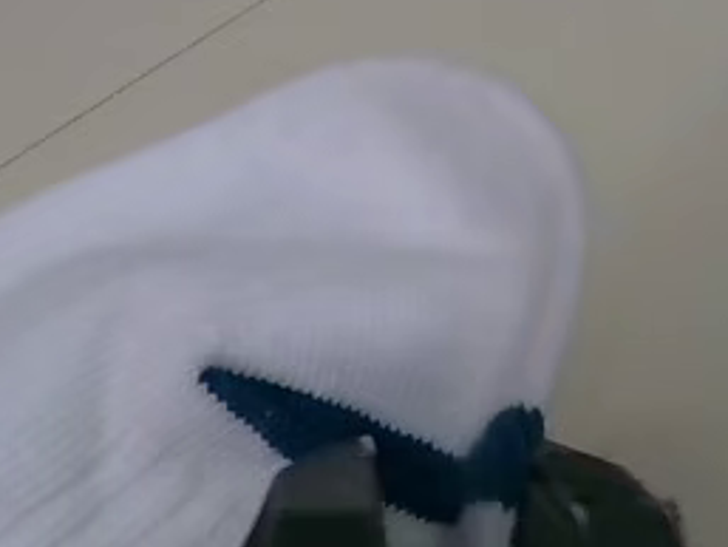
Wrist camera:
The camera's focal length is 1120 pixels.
The range from the camera to the point at 627,500 is 7.5 cm.
Relative to the camera, the point at 364,264 sits at a depth of 10.3 cm.
In the real scene, the point at 250,350 and the point at 43,171 are separated by 5.3 cm, point to point.
